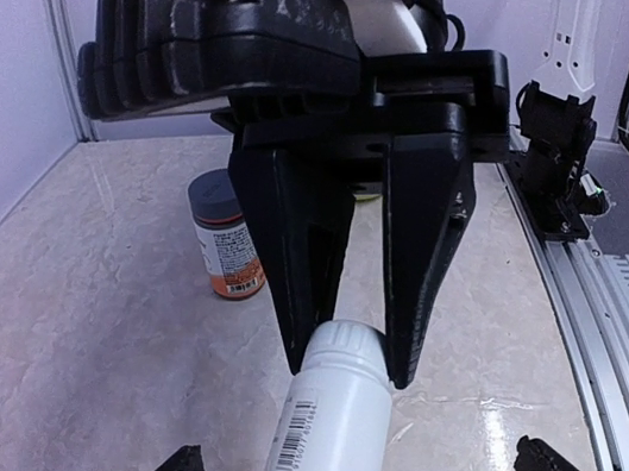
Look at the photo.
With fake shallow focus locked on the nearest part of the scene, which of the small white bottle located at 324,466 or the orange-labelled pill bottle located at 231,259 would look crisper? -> the small white bottle
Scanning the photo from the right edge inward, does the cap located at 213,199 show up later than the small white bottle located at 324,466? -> yes
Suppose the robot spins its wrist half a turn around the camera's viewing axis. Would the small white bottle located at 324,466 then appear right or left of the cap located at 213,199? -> left
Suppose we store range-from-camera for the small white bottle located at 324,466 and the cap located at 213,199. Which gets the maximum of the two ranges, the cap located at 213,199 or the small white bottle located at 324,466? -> the cap
